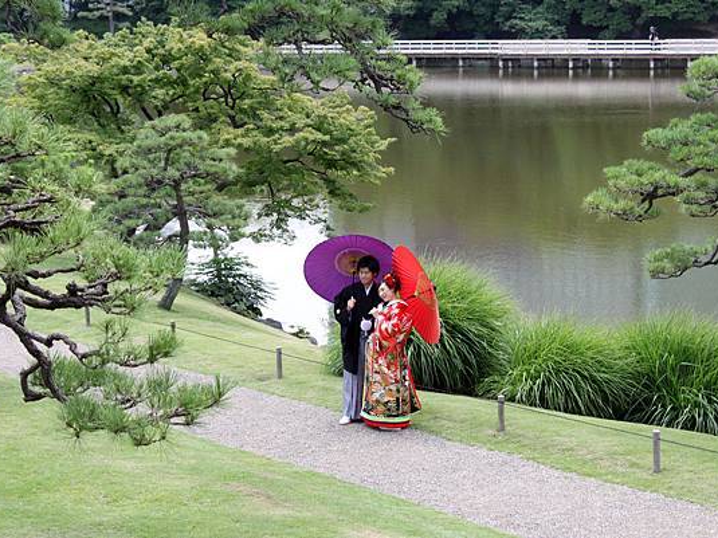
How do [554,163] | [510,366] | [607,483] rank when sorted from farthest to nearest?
[554,163] > [510,366] > [607,483]

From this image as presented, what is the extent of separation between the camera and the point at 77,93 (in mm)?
27868

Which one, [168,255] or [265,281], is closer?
[168,255]

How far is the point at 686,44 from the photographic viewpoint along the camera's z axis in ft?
254

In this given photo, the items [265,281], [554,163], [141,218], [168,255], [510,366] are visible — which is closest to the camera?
[168,255]

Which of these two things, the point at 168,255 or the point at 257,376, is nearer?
the point at 168,255

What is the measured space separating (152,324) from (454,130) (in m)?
32.3

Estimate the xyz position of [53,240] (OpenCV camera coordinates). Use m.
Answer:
(-1.21, -0.11, 7.35)

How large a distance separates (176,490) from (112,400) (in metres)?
3.38

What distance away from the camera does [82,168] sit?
26.0 ft

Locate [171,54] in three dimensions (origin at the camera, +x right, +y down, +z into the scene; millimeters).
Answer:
(-2805, -3205, 27692)

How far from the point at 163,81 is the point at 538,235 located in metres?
8.55

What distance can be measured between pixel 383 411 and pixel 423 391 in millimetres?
2626

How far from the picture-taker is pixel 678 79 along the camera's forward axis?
72474 millimetres

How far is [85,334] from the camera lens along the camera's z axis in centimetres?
1978

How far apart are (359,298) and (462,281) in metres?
3.94

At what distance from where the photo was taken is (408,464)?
513 inches

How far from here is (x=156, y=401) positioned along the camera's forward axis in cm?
792

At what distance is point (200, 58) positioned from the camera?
2752 centimetres

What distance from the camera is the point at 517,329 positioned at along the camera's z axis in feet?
56.7

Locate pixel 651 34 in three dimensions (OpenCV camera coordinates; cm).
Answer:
(1250, -1003, 7919)

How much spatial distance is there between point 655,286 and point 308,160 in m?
13.2

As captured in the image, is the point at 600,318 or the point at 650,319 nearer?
the point at 650,319
